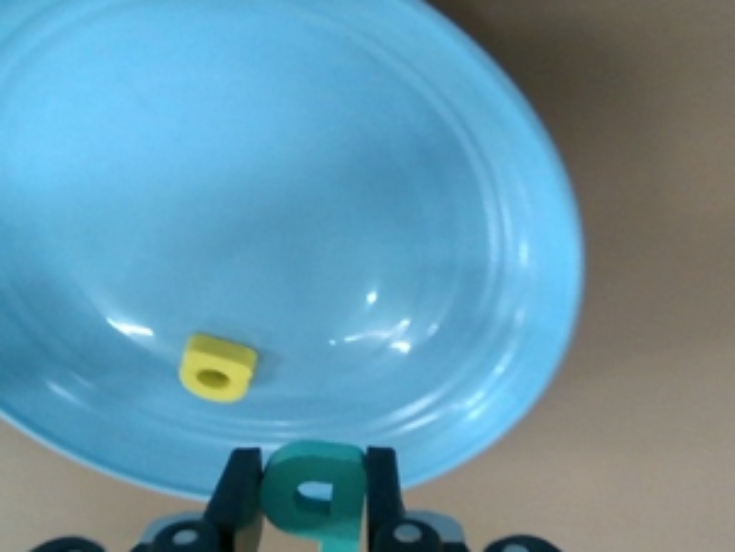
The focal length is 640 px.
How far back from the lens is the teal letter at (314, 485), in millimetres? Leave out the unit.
164
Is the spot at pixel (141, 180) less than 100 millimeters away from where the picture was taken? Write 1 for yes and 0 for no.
0
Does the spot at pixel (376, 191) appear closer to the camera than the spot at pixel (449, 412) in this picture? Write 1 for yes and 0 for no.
1
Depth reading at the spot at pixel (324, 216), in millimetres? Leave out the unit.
183
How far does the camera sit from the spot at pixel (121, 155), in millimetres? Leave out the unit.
173
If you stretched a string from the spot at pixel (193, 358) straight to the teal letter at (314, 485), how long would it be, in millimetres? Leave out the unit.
70
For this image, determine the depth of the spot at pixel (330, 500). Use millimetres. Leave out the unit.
160
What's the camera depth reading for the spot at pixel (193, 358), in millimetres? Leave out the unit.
212
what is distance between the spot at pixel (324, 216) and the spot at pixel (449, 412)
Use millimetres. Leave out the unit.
81
